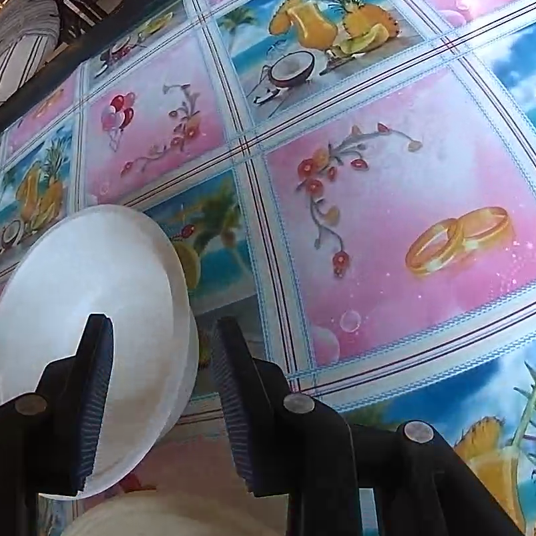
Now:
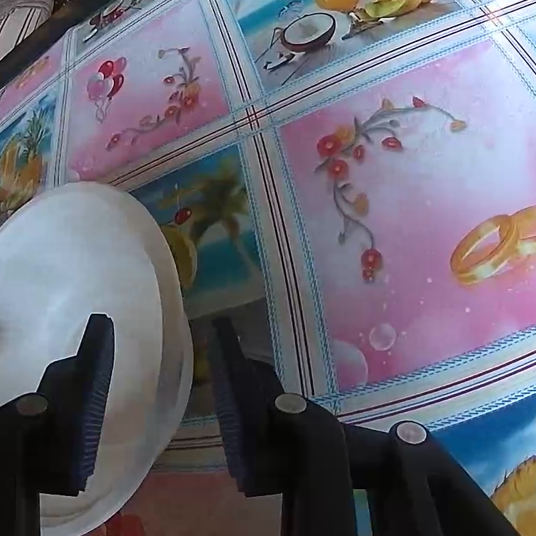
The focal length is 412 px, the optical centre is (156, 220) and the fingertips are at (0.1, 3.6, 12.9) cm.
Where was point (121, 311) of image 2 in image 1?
[137, 315]
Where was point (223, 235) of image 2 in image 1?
[222, 246]
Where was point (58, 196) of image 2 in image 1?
[80, 218]
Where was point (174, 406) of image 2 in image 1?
[182, 388]
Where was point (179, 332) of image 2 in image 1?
[187, 328]
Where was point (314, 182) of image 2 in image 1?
[294, 199]
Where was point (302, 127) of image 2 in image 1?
[285, 153]
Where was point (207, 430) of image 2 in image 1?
[210, 405]
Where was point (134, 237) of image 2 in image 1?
[149, 252]
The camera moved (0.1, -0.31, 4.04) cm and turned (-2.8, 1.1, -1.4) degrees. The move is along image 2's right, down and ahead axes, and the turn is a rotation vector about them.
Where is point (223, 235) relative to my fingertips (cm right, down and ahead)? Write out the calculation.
In image 1: (222, 246)
Lens distortion: small
Corrected for the turn = (222, 246) rotated by (2.8, -1.1, 1.4) degrees = (213, 227)
Shift in x = 213 − 223 = -10 px
Pixels from centre = 213 − 156 = 57 px
Depth = (focal length × move right − pixels from centre × move ahead) / shift = (412 × 0.1 − 57 × 4.04) / (-10) = (41.2 − 230.28) / (-10) = -189.08 / (-10) = 18.9 cm
Right of the camera = (x − centre x) × depth / focal length = (223 − 156) × 18.9 / 412 = 3.1 cm
Down from the camera = (y − centre y) × depth / focal length = (235 − 220) × 18.9 / 412 = 0.7 cm
Offset = (right, down, depth) − fingertips = (3.1, 0.7, 18.9) − (0.1, 3.6, 12.9) = (3.0, -2.9, 6.0) cm
If I closed now, would that point be between the fingertips? no
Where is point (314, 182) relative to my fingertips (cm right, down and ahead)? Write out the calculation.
In image 1: (294, 199)
Lens distortion: small
Corrected for the turn = (294, 199) rotated by (2.8, -1.1, 1.4) degrees = (286, 182)
Shift in x = 286 − 314 = -28 px
Pixels from centre = 286 − 156 = 130 px
Depth = (focal length × move right − pixels from centre × move ahead) / shift = (412 × 0.1 − 130 × 4.04) / (-28) = (41.2 − 525.2) / (-28) = -484 / (-28) = 17.3 cm
Right of the camera ≈ 7.0 cm
Down from the camera ≈ -1.7 cm
Offset = (right, down, depth) − fingertips = (7.0, -1.7, 17.3) − (0.1, 3.6, 12.9) = (6.9, -5.3, 4.4) cm
If I closed now, would that point be between the fingertips? no
